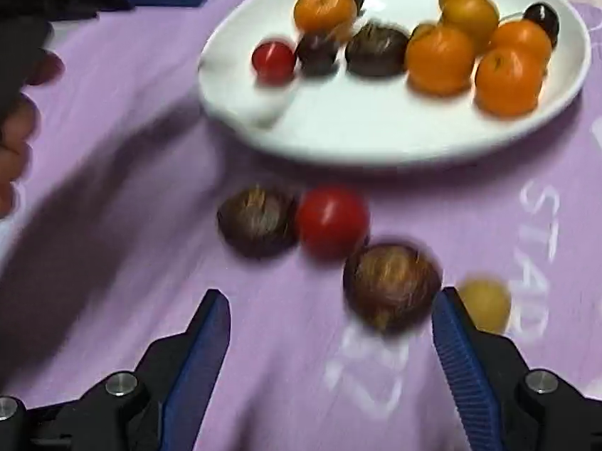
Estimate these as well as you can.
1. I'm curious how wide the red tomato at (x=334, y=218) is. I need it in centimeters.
Something like 3.1 cm.
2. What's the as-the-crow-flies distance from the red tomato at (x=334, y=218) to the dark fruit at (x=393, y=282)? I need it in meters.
They're about 0.039 m apart.
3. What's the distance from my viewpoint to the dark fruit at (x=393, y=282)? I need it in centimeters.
Looks like 16.1 cm.
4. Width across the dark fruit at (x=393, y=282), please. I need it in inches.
Best guess: 1.5 in.
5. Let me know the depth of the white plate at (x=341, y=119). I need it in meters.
0.249 m, roughly.
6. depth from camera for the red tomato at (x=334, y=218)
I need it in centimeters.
About 18.3 cm from the camera.
